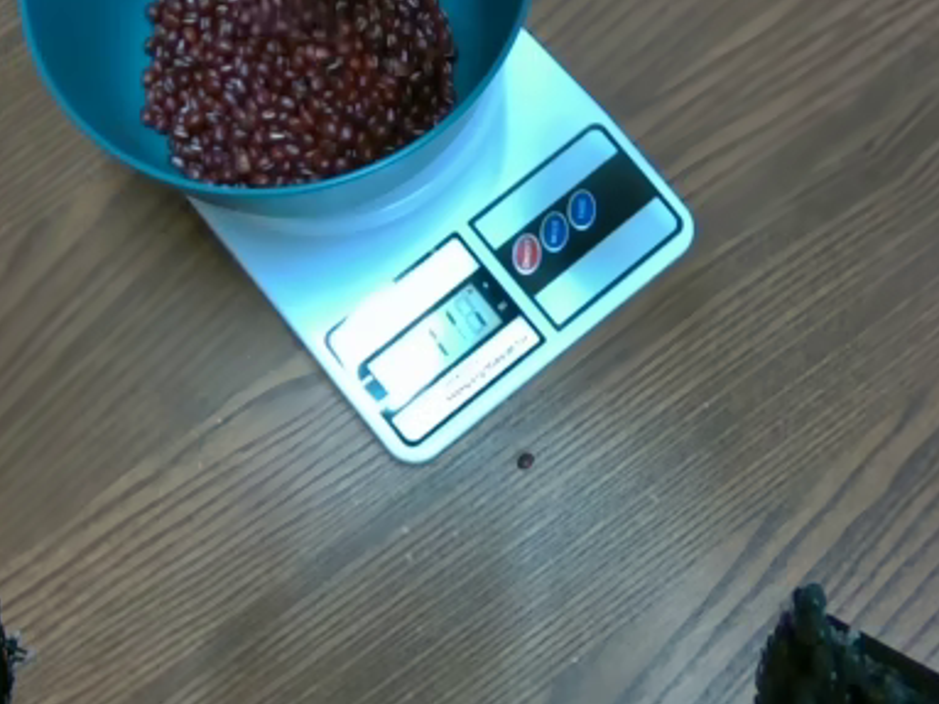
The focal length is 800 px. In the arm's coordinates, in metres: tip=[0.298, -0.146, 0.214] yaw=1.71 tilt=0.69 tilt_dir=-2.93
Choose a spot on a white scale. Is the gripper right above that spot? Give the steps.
White scale: at (467, 337)
Where the gripper would land: (430, 578)
Offset right in the image ≈ 0.015 m
Offset up in the image ≈ 0.091 m
Image right, in the arm's axes = (cos(yaw), sin(yaw)) = (cos(1.71), sin(1.71)) = (-0.139, 0.990)
Image up, in the arm's axes = (-sin(yaw), cos(yaw)) = (-0.990, -0.139)
Move = offset right * image right + offset up * image up = 0.015 * (-0.139, 0.990) + 0.091 * (-0.990, -0.139) = (-0.092, 0.002) m
Target = tip + move = (0.298, -0.146) + (-0.092, 0.002) = (0.206, -0.144) m
Length of the move = sqrt((-0.092)^2 + 0.002^2) = 0.092 m
Lined up (within 0.02 m)? 0.092 >= 0.02, so no
